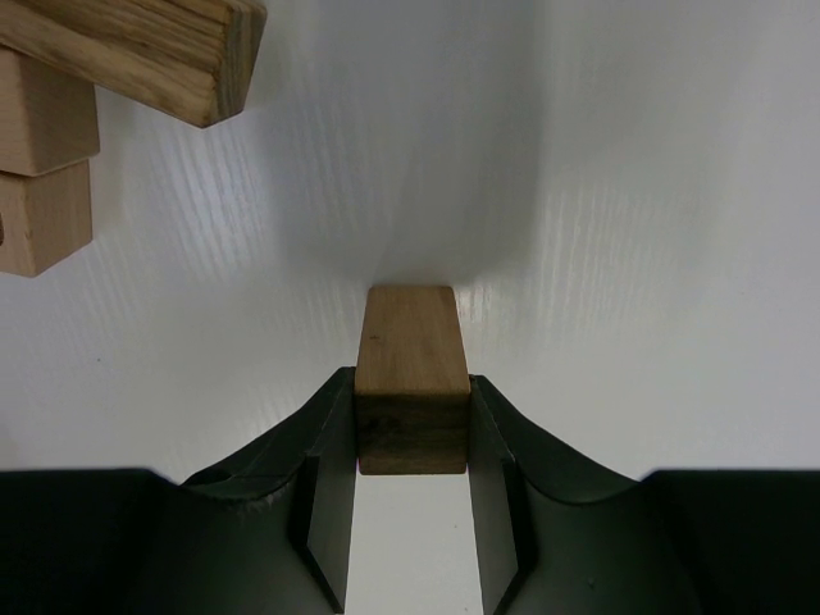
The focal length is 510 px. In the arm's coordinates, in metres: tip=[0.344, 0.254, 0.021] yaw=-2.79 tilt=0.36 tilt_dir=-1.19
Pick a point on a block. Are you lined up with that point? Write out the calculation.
Block: at (410, 364)
Going straight down, the gripper lands at: (409, 386)
Gap right in the image ≈ 0.001 m
Gap up in the image ≈ 0.014 m
Image right, in the arm's axes = (cos(yaw), sin(yaw)) = (cos(-2.79), sin(-2.79)) = (-0.939, -0.344)
Image up, in the arm's axes = (-sin(yaw), cos(yaw)) = (0.344, -0.939)
Move = gap right × image right + gap up × image up = 0.001 × (-0.939, -0.344) + 0.014 × (0.344, -0.939) = (0.004, -0.013) m
Target = tip + move = (0.344, 0.254) + (0.004, -0.013) = (0.348, 0.241) m
Distance to move = √(0.004² + (-0.013)²) = 0.014 m
Lined up (within 0.02 m)? 0.014 < 0.02, so yes
